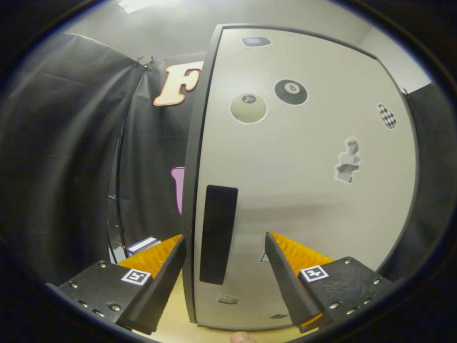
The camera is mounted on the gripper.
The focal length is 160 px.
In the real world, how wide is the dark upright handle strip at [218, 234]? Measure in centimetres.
3.4 cm
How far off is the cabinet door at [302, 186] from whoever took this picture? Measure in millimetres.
156 mm
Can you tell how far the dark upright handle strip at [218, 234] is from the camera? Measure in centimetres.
16.8 cm
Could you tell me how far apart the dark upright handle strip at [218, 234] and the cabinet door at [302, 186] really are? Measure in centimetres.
11.0 cm
